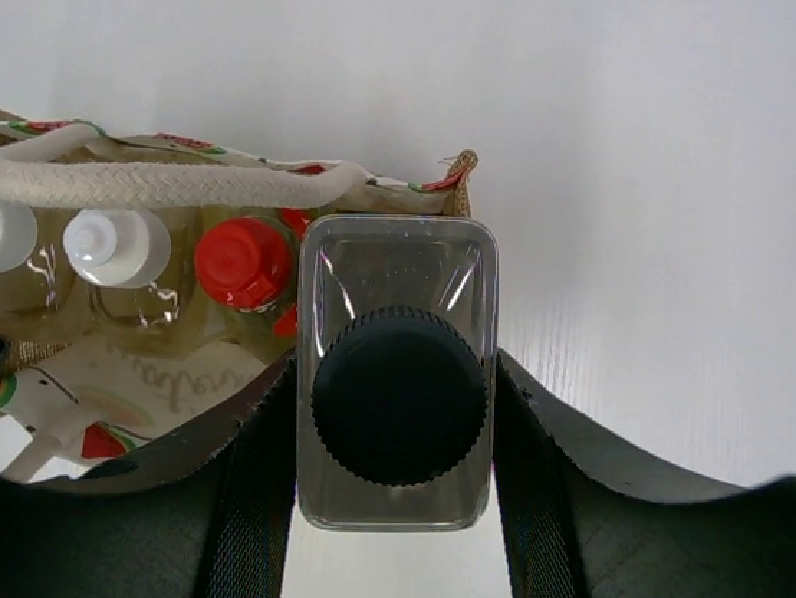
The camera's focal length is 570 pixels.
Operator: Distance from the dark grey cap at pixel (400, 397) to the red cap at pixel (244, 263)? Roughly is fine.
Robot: I get 8cm.
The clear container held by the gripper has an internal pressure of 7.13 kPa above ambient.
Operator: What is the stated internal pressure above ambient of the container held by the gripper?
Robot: 7.13 kPa
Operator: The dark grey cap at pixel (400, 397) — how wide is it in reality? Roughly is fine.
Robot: Approximately 3cm.
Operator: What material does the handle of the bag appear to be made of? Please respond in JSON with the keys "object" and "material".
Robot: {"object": "bag handle", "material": "woven fabric rope"}
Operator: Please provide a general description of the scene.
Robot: A gripper with dark fingers holds a clear rectangular container with a black ridged lid above a pale surface. To the left is an open fabric bag with a thick white rope handle and a colourful printed pattern. Several clear bottles with white and red caps are inside the bag.
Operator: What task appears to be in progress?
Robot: Packing or unpacking a bag of bottles.
